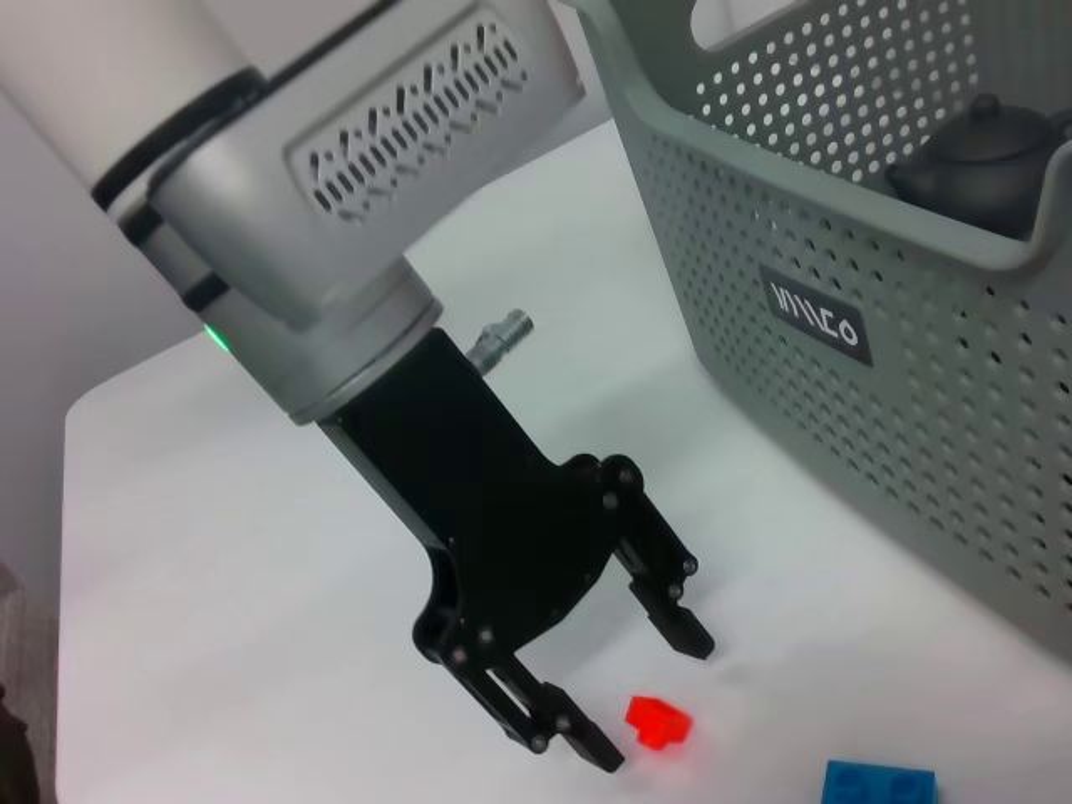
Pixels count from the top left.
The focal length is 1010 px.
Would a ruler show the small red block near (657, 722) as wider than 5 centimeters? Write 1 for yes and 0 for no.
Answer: 0
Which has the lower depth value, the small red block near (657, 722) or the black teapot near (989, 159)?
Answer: small red block
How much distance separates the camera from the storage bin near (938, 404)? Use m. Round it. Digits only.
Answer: 0.29
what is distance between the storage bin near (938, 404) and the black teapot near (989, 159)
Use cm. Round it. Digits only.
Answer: 23
